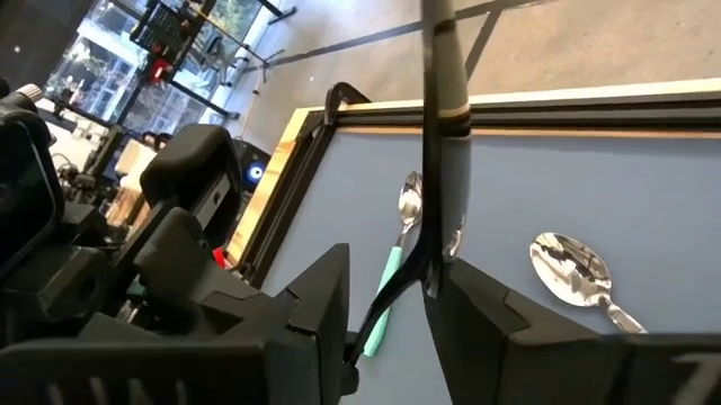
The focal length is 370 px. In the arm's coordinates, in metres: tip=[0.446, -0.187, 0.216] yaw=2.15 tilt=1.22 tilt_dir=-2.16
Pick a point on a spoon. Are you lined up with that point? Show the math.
Spoon: at (571, 269)
Where the gripper would land, going straight down: (629, 383)
Error right in the picture ≈ -0.002 m
Error up in the picture ≈ 0.070 m
Picture right, in the arm's axes = (cos(yaw), sin(yaw)) = (cos(2.15), sin(2.15)) = (-0.547, 0.837)
Picture up, in the arm's axes = (-sin(yaw), cos(yaw)) = (-0.837, -0.547)
Move = error right × picture right + error up × picture up = -0.002 × (-0.547, 0.837) + 0.070 × (-0.837, -0.547) = (-0.057, -0.040) m
New position = tip + move = (0.446, -0.187) + (-0.057, -0.040) = (0.389, -0.227) m
Distance to move = √((-0.057)² + (-0.040)²) = 0.070 m
Lined up (within 0.02 m)? 0.070 ≥ 0.02, so no
